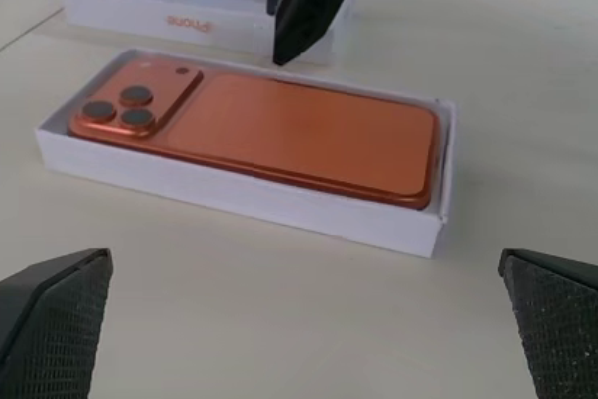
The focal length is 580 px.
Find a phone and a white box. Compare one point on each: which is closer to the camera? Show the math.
Phone: at (330, 141), depth ≈ 24.4 cm
White box: at (394, 228), depth ≈ 21.8 cm
Comparison: 21.8 < 24.4
Closer: white box
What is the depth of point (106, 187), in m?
0.251
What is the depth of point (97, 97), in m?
0.263
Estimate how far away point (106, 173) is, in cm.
24.7
